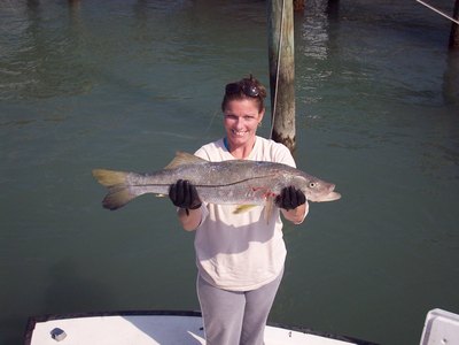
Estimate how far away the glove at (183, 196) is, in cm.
230.0
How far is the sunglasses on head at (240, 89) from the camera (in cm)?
260.9
